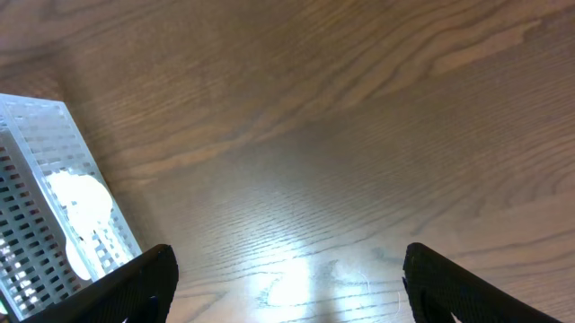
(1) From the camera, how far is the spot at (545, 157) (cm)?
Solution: About 33 centimeters
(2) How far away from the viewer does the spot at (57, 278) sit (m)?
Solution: About 0.39 meters
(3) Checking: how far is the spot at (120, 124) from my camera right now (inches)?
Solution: About 15 inches
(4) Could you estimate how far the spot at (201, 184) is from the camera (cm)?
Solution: About 38 centimeters
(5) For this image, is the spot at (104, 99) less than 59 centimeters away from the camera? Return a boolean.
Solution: True
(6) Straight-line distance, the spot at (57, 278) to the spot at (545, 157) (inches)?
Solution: About 25 inches
